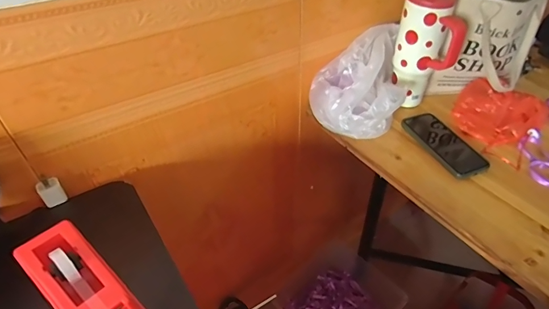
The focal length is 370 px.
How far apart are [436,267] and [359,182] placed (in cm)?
39.6

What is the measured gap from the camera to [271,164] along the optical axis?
83.4 cm

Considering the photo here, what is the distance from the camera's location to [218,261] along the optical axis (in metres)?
0.942

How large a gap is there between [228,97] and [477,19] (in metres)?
0.473

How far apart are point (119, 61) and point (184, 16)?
10.8 cm

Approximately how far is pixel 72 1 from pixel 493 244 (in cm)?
62.3

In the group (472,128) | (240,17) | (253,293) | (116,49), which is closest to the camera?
(116,49)

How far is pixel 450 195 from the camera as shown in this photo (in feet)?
1.873

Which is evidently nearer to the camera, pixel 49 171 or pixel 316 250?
pixel 49 171

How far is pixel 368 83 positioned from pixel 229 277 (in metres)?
0.648

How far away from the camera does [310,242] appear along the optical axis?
3.651 feet

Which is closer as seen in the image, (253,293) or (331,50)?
(331,50)

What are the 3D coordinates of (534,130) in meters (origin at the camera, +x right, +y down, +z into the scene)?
(0.495, -0.045, 0.653)

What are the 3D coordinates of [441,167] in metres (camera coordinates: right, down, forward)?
(0.288, 0.022, 0.605)

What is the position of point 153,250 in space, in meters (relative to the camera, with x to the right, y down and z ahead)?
(-0.158, 0.128, 0.506)

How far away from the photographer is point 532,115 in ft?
2.234

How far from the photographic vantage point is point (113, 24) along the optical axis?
1.620ft

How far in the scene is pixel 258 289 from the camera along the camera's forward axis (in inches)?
41.68

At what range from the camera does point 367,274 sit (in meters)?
1.152

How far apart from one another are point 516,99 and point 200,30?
0.612 metres

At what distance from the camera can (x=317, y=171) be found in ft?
3.016

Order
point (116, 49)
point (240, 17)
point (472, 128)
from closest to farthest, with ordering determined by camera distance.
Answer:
point (116, 49)
point (240, 17)
point (472, 128)

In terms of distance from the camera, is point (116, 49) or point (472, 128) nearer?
point (116, 49)
